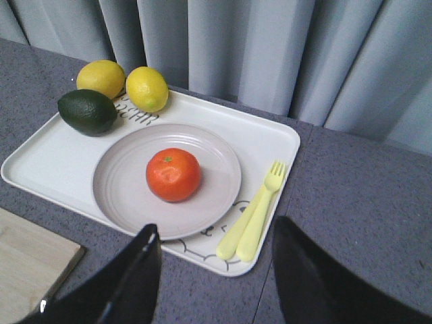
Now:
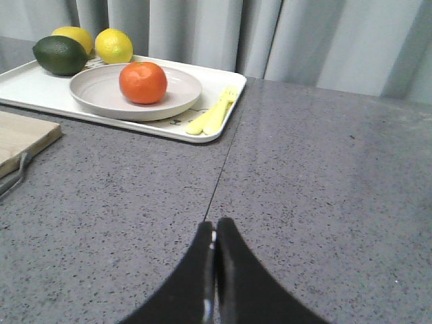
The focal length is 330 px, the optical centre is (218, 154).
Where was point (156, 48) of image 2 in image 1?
[197, 82]
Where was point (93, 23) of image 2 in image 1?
[126, 46]
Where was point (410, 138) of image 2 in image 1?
out of view
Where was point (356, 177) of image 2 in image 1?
out of view
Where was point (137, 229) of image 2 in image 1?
out of view
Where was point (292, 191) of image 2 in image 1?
out of view
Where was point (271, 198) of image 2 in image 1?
out of view
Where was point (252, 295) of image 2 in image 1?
on the gripper
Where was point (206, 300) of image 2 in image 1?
on the gripper
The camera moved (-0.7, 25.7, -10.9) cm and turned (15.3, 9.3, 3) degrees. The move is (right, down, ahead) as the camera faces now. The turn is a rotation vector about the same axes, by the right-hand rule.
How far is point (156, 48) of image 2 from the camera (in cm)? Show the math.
In image 1: (197, 82)
Lens distortion: small
Without the rotation = (197, 82) rotated by (-15.3, -9.3, -3) degrees = (141, 173)
Disparity in y = 173 − 48 = 125 px
Pixels from centre = 173 − 154 = 19 px
Depth = (focal length × move down − pixels from centre × move ahead) ÷ disparity = (330 × 25.7 − 19 × (-10.9)) ÷ 125 = (8481 − (-207.1)) ÷ 125 = 8688.1 ÷ 125 = 69.5 cm
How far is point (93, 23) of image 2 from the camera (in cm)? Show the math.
In image 1: (126, 46)
Lens distortion: small
Without the rotation = (126, 46) rotated by (-15.3, -9.3, -3) degrees = (68, 141)
Disparity in y = 141 − 23 = 118 px
Pixels from centre = 141 − 154 = -13 px
Depth = (focal length × move down − pixels from centre × move ahead) ÷ disparity = (330 × 25.7 − (-13) × (-10.9)) ÷ 118 = (8481 − 141.7) ÷ 118 = 8339.3 ÷ 118 = 70.7 cm
